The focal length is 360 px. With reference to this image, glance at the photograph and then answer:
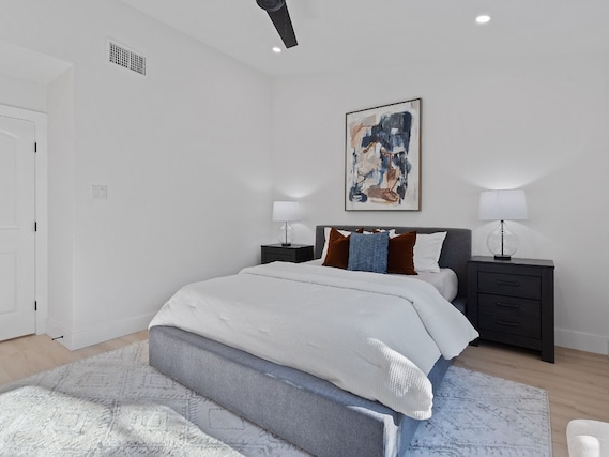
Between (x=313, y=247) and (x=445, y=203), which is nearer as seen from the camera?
(x=445, y=203)

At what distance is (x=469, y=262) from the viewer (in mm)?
3007

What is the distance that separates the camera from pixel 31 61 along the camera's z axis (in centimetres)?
281

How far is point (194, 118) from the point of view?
12.3 feet

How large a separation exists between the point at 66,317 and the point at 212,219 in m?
1.63

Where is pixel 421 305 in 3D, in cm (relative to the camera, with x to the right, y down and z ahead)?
(65, 43, 201)

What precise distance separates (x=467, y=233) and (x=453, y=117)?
1156mm

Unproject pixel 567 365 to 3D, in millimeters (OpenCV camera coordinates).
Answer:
(1949, 1014, 2656)

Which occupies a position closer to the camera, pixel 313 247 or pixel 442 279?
pixel 442 279

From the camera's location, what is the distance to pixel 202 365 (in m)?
2.05

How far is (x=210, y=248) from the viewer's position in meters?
3.98

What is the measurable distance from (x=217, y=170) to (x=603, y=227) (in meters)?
3.63

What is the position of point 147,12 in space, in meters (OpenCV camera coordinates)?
(-1.42, -1.95, 3.22)

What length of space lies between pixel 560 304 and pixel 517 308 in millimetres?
567

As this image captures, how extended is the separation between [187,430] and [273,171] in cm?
348

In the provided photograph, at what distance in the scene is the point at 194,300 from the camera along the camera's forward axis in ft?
7.43

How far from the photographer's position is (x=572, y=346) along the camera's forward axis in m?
3.02

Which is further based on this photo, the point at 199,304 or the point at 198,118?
the point at 198,118

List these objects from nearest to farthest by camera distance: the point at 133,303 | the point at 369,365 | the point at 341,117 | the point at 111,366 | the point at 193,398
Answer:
the point at 369,365
the point at 193,398
the point at 111,366
the point at 133,303
the point at 341,117

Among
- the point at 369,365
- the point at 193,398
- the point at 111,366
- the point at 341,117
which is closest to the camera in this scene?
the point at 369,365

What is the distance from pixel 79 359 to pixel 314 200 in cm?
286

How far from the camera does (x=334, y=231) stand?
3742mm

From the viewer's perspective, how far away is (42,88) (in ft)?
10.7
